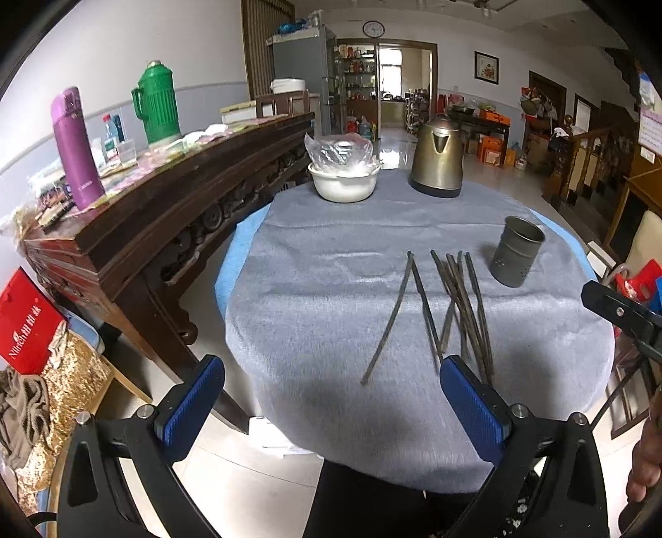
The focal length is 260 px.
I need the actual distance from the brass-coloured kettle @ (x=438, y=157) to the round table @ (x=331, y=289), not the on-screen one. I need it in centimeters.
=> 46.7 centimeters
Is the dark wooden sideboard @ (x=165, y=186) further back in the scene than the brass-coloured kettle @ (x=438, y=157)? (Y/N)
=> N
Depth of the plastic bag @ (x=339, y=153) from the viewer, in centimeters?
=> 50.1 centimeters
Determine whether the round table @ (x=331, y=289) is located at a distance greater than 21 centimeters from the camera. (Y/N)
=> Y
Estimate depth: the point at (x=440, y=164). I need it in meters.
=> 0.558 meters
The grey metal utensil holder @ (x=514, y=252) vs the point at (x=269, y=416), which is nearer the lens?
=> the point at (x=269, y=416)
